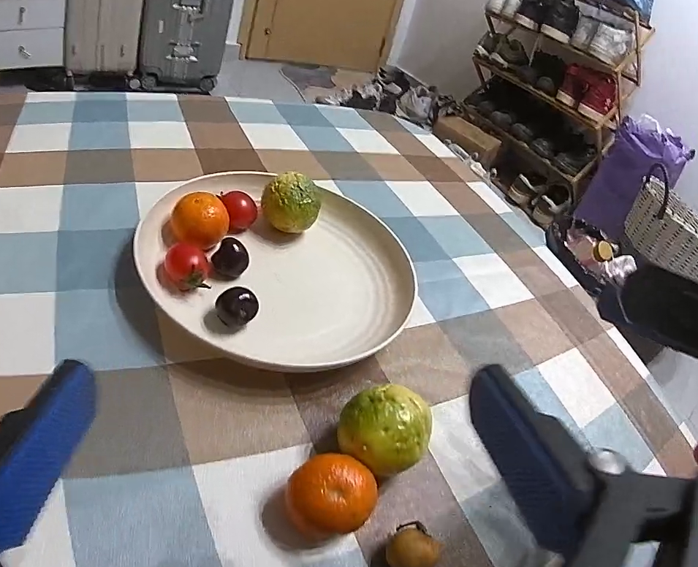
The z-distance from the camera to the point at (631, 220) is 1.015m.
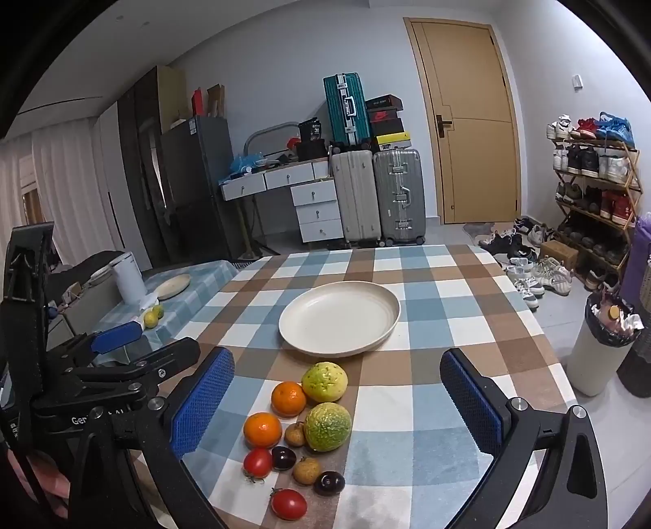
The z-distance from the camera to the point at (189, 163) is 1.764m.
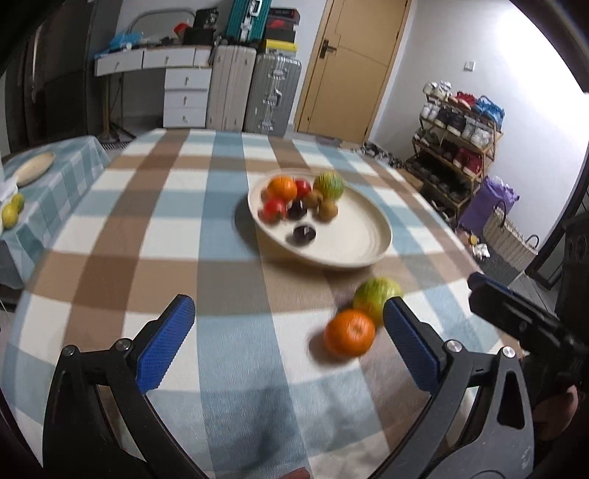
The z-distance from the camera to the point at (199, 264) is 0.212m.
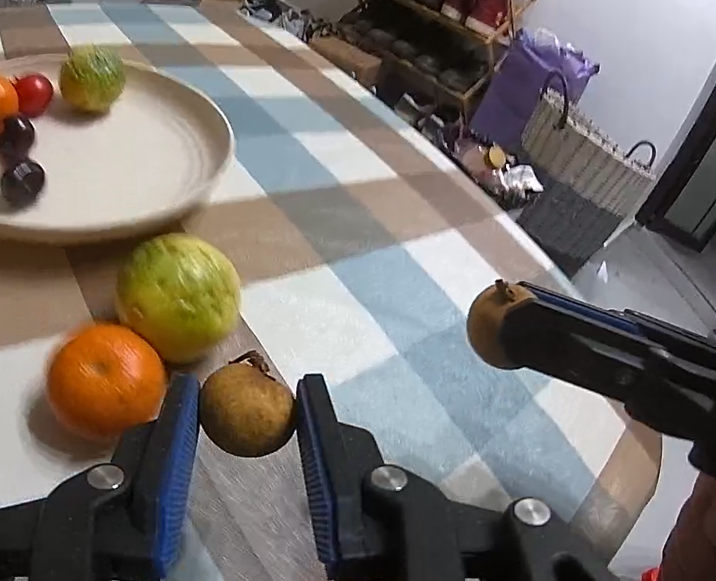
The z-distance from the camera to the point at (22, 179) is 0.183m.
